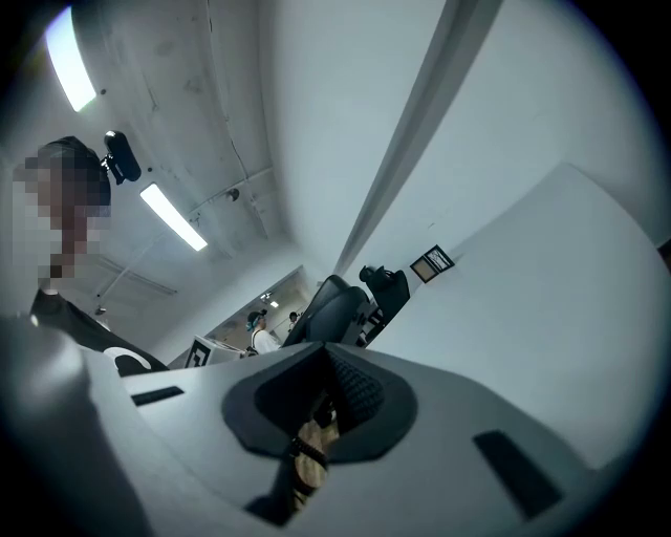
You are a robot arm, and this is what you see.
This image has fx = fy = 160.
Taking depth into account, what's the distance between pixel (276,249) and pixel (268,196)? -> 1.15 m
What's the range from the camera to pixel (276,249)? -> 3.19 m
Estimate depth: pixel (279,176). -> 1.96 m
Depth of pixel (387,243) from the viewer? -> 1.41 m
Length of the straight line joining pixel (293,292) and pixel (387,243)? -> 3.70 m
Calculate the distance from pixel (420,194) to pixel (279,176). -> 1.85 m
